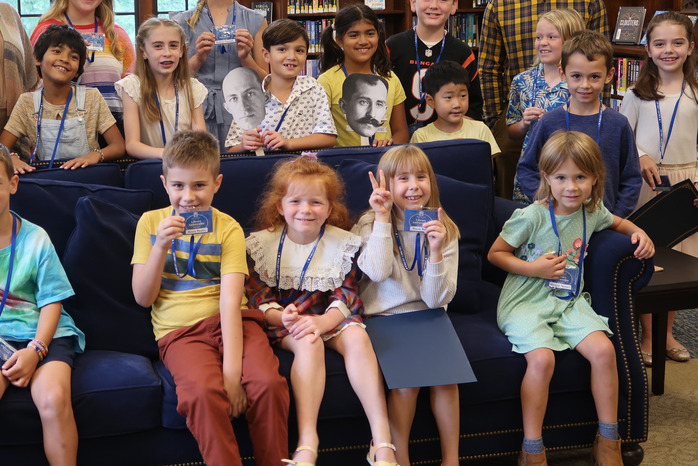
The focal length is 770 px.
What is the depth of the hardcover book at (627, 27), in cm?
501.6
